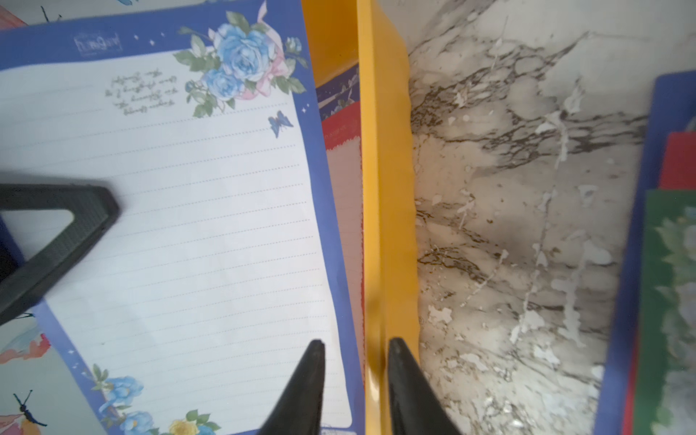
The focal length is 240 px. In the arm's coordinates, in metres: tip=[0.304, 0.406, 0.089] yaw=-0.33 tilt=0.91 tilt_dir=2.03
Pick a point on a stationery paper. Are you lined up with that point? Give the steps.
Stationery paper: at (163, 106)
Where the gripper would land, going straight down: (437, 314)
Offset right in the picture ≈ -0.055 m
Offset up in the picture ≈ 0.093 m
Picture right, in the arm's axes = (cos(yaw), sin(yaw)) = (cos(-0.33), sin(-0.33)) = (0.946, -0.324)
Picture up, in the arm's axes = (-sin(yaw), cos(yaw)) = (0.324, 0.946)
Move = offset right · picture right + offset up · picture up = -0.055 · (0.946, -0.324) + 0.093 · (0.324, 0.946) = (-0.022, 0.106) m
Target = tip + move = (0.304, 0.406) + (-0.022, 0.106) = (0.282, 0.512) m
Distance to move = √((-0.022)² + 0.106²) = 0.108 m
Lined up (within 0.02 m)? 0.108 ≥ 0.02, so no
